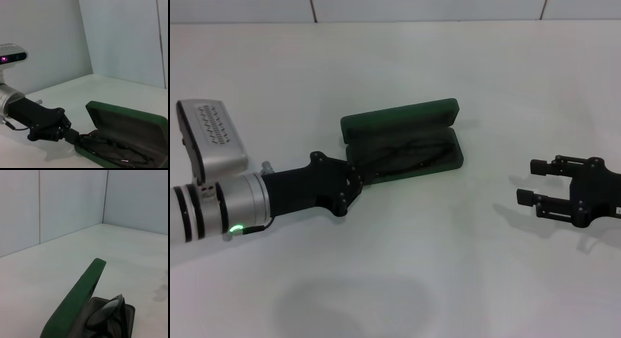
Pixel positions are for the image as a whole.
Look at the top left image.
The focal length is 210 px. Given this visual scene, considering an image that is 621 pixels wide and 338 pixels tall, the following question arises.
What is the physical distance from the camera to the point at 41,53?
33.28 inches

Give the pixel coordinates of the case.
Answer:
[133, 129]

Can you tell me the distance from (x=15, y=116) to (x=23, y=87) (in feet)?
1.561

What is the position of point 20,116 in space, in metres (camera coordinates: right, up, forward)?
(-0.109, -0.055, 0.365)

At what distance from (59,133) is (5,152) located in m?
0.166

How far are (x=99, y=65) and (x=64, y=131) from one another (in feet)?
1.820

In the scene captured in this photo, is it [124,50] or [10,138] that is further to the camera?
[124,50]

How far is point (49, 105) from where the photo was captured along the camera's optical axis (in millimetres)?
665

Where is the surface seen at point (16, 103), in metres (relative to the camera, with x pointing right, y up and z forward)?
(-0.122, -0.035, 0.383)

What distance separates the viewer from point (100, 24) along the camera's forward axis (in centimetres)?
78.9

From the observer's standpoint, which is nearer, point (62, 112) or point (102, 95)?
point (62, 112)

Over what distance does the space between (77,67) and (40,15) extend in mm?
266

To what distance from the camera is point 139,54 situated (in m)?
0.660

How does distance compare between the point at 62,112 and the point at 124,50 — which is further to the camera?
the point at 124,50

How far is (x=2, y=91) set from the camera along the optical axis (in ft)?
1.283

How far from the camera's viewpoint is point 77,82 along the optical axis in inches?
33.84

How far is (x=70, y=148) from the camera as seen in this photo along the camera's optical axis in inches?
16.39

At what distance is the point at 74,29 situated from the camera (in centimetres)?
89.9
